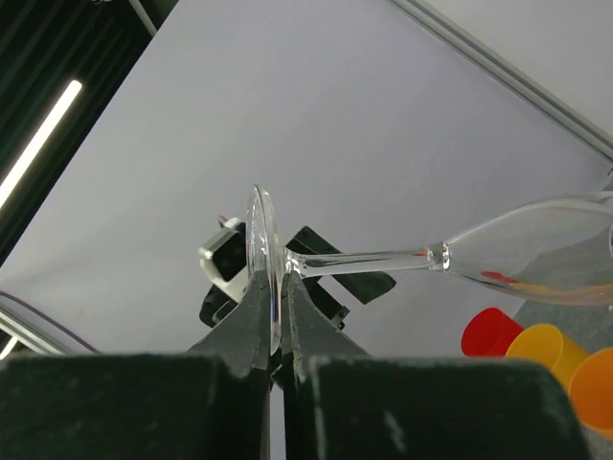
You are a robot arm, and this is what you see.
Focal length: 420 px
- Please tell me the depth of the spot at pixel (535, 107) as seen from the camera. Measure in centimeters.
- Maybe 90 cm.
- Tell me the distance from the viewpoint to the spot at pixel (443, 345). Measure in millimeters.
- Estimated at 912 mm.
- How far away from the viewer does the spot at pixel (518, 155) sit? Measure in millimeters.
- I'd estimate 905 mm.
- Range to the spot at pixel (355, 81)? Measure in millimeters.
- Roughly 870 mm.
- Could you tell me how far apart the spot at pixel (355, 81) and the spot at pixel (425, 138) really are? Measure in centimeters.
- ~19 cm
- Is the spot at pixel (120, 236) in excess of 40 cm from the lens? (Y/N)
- Y.
